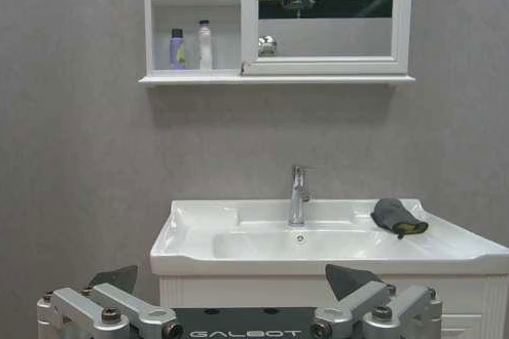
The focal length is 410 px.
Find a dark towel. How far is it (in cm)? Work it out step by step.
Pixel: (397, 217)
Edges: (376, 203), (413, 234)
Size in pixels = √((413 − 376)² + (234 − 203)²) = 48 px
Physical size ≈ 13.8 cm
Distance = focal length × physical size ÷ size in pixels = 410 × 13.8 ÷ 48 = 117.9 cm
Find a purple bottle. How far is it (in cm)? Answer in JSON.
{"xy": [177, 50], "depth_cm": 113.9}
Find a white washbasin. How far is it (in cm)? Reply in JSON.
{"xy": [333, 250], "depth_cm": 113.1}
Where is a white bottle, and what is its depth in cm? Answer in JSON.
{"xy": [205, 43], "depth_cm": 114.8}
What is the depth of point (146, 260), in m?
1.30
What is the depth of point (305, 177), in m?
1.26
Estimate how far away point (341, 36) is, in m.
1.14
